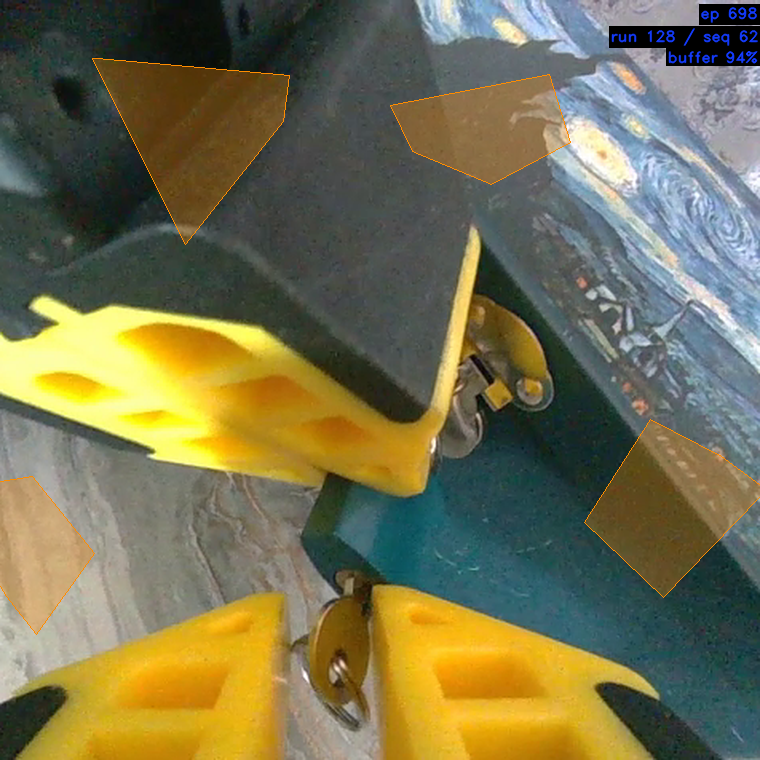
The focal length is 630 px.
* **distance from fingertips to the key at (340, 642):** 0.2 in
